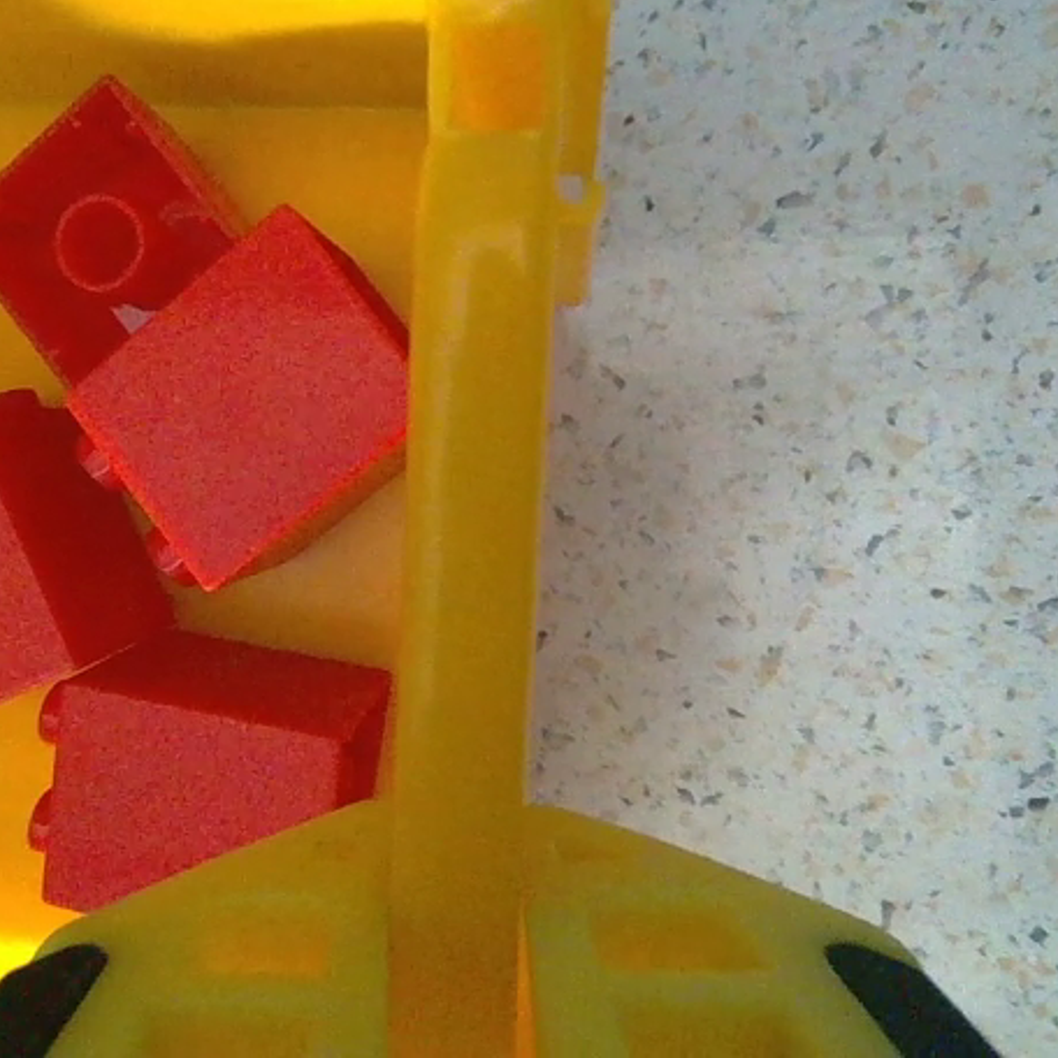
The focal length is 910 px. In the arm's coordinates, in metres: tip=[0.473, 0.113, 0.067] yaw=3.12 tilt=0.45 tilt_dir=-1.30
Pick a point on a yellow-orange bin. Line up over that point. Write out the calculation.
Yellow-orange bin: at (393, 89)
Spot straight below the gripper: (460, 847)
Gap right in the image: about -0.013 m
Gap up in the image: about 0.093 m
Image right, in the arm's axes = (cos(yaw), sin(yaw)) = (cos(3.12), sin(3.12)) = (-1.000, 0.022)
Image up, in the arm's axes = (-sin(yaw), cos(yaw)) = (-0.022, -1.000)
Move = gap right * image right + gap up * image up = -0.013 * (-1.000, 0.022) + 0.093 * (-0.022, -1.000) = (0.011, -0.093) m
New position = tip + move = (0.473, 0.113) + (0.011, -0.093) = (0.484, 0.020) m
Length of the move = sqrt(0.011^2 + (-0.093)^2) = 0.094 m
Lined up to begin with (within 0.02 m)? 0.094 >= 0.02, so no
